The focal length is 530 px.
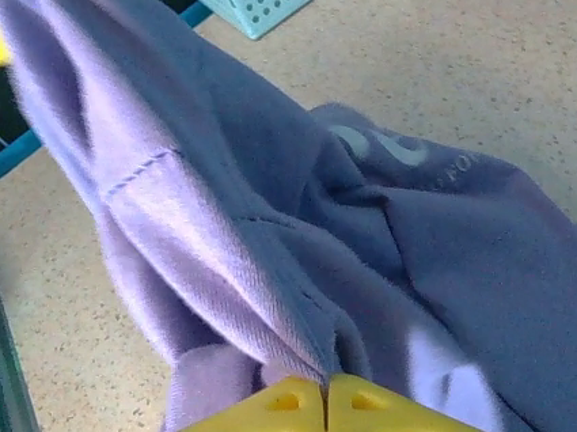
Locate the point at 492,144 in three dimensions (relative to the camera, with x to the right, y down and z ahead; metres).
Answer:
(0.150, -0.053, 0.383)

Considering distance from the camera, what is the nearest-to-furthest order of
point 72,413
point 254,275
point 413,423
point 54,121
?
point 413,423, point 254,275, point 54,121, point 72,413

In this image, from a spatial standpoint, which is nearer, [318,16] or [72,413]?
[72,413]

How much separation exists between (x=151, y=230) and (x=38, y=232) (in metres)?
0.497

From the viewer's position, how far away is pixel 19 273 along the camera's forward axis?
52.0 cm

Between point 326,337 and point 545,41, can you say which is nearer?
point 326,337

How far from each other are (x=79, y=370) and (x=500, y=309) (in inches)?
12.49

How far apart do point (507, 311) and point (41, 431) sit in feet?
1.107

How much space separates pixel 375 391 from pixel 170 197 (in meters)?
0.049

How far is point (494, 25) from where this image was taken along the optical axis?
1.495ft

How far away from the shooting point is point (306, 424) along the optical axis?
7.3 cm

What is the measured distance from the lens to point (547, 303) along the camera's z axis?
25.0 cm

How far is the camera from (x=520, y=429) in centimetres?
22.2

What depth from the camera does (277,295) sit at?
0.307 feet

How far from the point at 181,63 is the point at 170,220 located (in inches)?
1.76

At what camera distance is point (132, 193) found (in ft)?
0.336

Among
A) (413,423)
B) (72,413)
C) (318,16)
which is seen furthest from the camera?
(318,16)

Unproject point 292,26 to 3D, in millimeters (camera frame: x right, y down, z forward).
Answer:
(5, -210, 585)

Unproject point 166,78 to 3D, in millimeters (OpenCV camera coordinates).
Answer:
(-27, -30, 117)

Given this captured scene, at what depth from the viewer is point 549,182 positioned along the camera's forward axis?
0.345m

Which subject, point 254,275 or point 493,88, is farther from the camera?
point 493,88

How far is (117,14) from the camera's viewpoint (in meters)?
0.116
